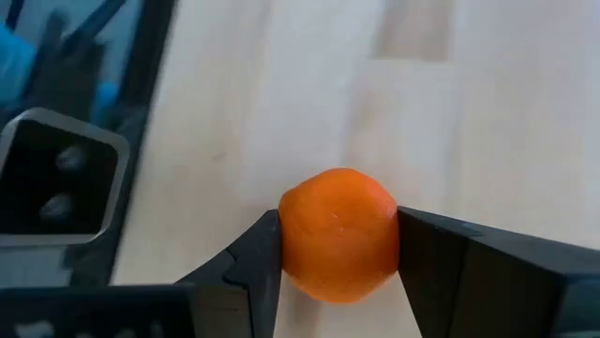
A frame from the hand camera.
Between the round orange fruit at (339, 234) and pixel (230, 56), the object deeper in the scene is pixel (230, 56).
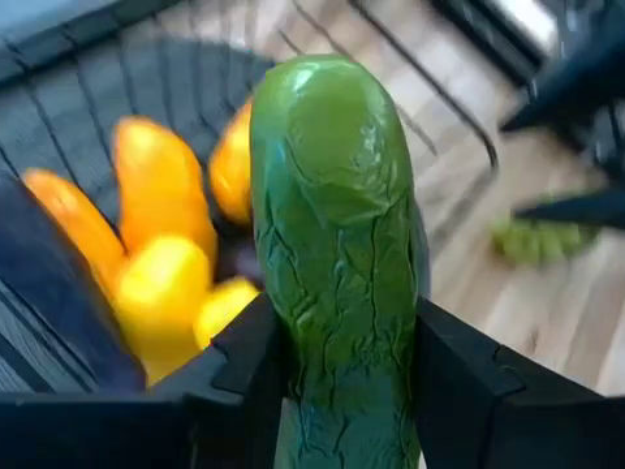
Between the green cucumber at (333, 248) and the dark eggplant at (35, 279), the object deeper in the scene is the dark eggplant.
